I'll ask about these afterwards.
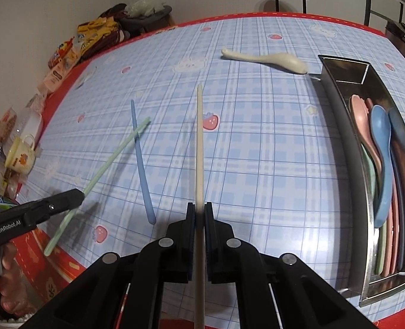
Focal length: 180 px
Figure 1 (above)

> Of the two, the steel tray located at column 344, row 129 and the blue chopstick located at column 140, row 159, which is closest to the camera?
The steel tray
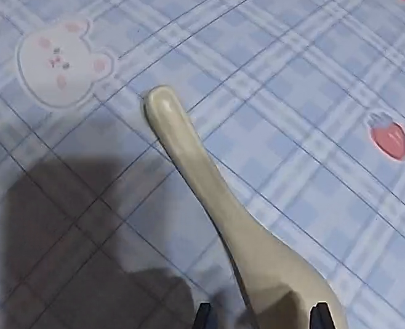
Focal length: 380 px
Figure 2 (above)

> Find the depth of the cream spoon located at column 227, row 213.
16.1 centimetres
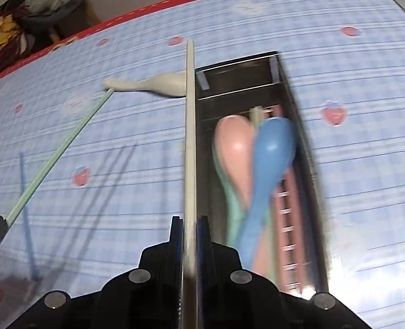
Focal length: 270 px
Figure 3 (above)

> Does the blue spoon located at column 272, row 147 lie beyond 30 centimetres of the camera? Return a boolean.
False
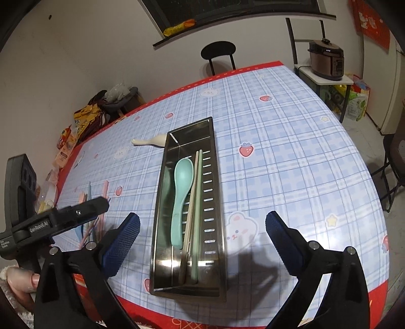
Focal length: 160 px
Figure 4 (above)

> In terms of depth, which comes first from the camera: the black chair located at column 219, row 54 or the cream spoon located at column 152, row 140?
The cream spoon
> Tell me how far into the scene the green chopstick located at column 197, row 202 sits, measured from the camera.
23.2 centimetres
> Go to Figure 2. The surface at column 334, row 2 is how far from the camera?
23.8 centimetres
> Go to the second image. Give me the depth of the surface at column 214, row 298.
15.1 centimetres
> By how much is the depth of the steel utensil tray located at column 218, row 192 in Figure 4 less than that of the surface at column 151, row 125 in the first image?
6.9 centimetres
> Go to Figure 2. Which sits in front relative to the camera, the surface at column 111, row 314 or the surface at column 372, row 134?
The surface at column 111, row 314
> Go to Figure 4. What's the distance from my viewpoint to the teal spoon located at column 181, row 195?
23.5 centimetres
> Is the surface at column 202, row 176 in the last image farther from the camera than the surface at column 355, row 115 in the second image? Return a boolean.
True
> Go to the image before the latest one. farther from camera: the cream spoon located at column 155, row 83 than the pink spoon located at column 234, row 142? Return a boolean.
True
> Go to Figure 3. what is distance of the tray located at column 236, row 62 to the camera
27.3 centimetres
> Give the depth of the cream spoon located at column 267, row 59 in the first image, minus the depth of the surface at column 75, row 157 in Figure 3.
-9.3 centimetres
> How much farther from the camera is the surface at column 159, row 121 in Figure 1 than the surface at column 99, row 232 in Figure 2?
9.6 centimetres
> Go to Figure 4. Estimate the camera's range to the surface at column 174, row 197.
24.8 centimetres
